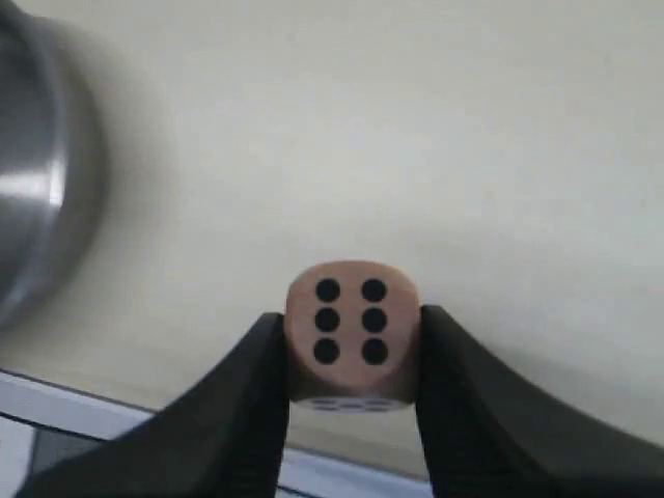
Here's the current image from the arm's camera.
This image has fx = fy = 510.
I want to know how far pixel (410,482) is from the camera. In centimetres, please. Roughly is fine.
Answer:
5 centimetres.
Which of these two is further from the camera: pixel (483,302), pixel (393,382)?
Answer:
Pixel (483,302).
In this picture, how far from the camera is pixel (646,388), in centimetres? Roughly is fine.
Answer:
19 centimetres.
how far apart pixel (287,212) and pixel (554,174)
In centimetres, please. Roughly is fine.
Answer:
11 centimetres.
Work out how far pixel (74,123) is from the camera's viewpoint. In centimetres, please. Roughly is fine.
Answer:
20 centimetres.
Distance from camera to pixel (554,174): does it exceed 34 centimetres?
Answer:
No.
Camera-to-pixel (287,212) range, in centimetres? Roughly is fine.
Answer:
22 centimetres.
